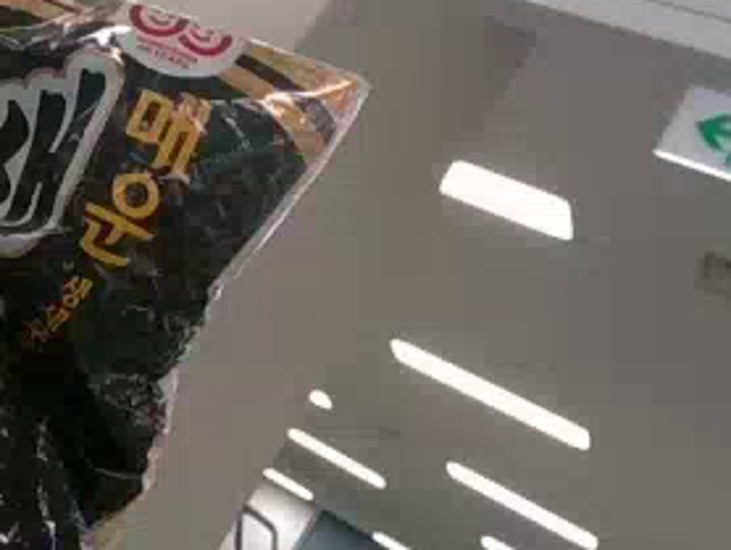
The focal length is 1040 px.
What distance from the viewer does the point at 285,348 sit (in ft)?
6.825

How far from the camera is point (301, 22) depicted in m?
1.767

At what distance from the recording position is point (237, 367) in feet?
6.398

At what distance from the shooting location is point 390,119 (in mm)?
2114

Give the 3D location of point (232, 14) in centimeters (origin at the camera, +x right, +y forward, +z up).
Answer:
(-23.7, 181.2, 46.4)

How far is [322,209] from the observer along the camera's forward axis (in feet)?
6.574

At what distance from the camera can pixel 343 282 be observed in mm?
2198

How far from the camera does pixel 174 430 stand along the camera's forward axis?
1.845 m

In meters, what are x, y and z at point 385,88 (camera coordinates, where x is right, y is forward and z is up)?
(0.036, 2.046, 0.371)

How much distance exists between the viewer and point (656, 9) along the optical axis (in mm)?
345

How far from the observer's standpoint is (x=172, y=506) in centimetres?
193.6
